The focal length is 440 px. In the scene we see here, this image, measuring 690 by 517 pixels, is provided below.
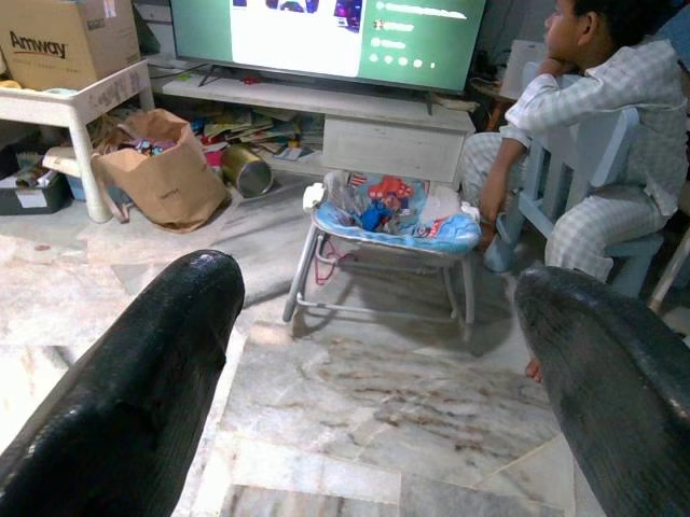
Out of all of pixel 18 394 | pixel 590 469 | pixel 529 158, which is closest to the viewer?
pixel 590 469

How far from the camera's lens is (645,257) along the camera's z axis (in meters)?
1.089

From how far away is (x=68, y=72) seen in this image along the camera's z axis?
4.202 ft

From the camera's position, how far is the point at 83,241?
51.20 inches

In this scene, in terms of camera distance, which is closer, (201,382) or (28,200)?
(201,382)

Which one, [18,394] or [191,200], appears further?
[191,200]

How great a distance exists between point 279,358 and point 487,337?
53.6 cm

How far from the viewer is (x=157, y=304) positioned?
0.239ft

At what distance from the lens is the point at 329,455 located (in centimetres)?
85.8

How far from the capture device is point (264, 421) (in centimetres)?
89.8

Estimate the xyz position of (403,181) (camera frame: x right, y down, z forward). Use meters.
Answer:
(0.182, -0.221, 1.347)

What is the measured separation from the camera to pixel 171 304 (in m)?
0.074

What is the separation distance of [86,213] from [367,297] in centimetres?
95.2

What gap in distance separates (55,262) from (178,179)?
0.405 m

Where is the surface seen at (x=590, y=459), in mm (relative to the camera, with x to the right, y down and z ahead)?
(43, 36, 76)

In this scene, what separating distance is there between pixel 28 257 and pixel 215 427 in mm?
790

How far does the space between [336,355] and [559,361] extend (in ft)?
3.232

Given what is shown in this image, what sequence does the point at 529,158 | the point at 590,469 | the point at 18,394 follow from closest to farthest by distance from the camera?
1. the point at 590,469
2. the point at 18,394
3. the point at 529,158

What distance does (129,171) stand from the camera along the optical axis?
123.3 centimetres

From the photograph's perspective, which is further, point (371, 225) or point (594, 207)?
point (371, 225)

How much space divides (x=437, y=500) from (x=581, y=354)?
34.18 inches

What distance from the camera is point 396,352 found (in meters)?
1.067

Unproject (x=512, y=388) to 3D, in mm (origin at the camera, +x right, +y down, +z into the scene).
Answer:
(391, 314, 1018)
